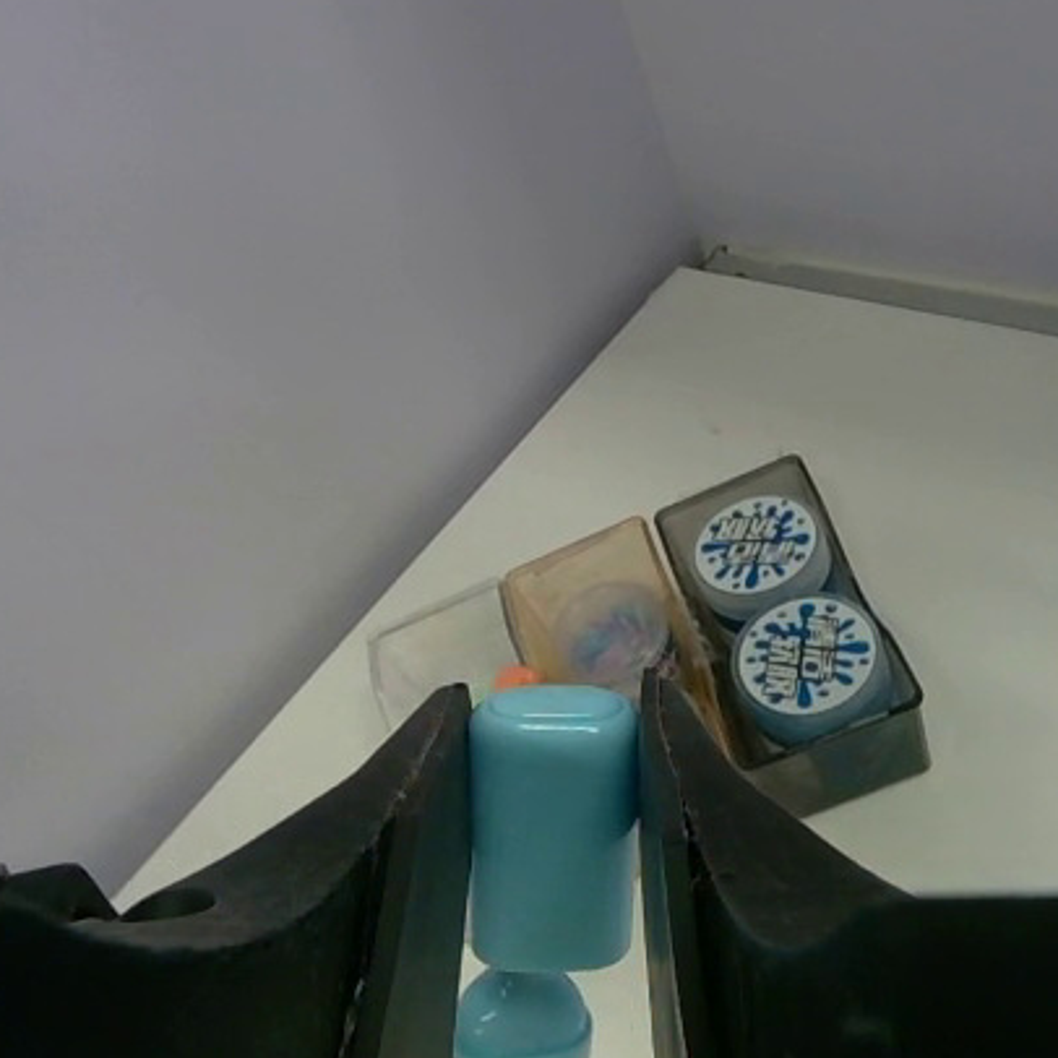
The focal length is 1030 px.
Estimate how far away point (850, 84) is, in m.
0.607
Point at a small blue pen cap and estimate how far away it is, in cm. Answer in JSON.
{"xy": [551, 743], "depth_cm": 13.1}
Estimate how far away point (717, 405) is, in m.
0.662
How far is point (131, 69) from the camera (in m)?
0.487
